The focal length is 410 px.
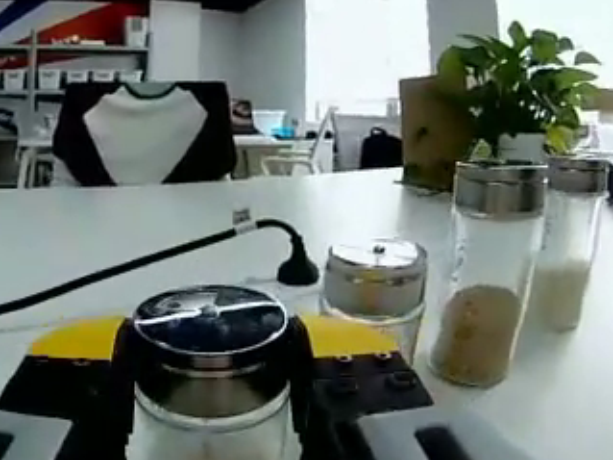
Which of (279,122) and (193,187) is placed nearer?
(193,187)

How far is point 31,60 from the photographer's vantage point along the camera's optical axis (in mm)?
3386

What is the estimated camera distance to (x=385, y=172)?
1.188 meters

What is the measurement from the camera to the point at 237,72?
5.007 meters

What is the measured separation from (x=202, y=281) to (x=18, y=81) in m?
4.668

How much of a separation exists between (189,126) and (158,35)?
429.8cm

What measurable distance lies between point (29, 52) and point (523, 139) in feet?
15.565

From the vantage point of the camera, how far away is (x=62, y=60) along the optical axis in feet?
12.297

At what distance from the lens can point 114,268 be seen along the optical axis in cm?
25.9

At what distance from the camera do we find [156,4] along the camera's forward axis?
4261mm

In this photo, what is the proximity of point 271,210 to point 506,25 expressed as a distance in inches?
94.11

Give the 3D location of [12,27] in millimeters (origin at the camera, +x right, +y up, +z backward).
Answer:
(-3457, 2299, -3406)

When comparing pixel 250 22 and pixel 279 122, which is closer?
pixel 279 122

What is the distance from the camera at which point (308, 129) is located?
13.000 ft

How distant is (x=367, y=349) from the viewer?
94 mm

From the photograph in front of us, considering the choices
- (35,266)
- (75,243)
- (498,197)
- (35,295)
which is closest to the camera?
(498,197)

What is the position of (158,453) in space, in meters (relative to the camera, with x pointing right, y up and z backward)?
(-0.037, -0.067, -0.099)

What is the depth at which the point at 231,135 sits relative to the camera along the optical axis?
3.146ft

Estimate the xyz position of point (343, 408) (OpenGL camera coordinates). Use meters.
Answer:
(0.009, -0.036, -0.076)

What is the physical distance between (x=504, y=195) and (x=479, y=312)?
60mm

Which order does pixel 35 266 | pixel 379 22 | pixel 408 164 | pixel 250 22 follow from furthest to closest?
pixel 250 22, pixel 379 22, pixel 408 164, pixel 35 266

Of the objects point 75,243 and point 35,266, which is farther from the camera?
point 75,243

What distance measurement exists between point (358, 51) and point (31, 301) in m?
3.639
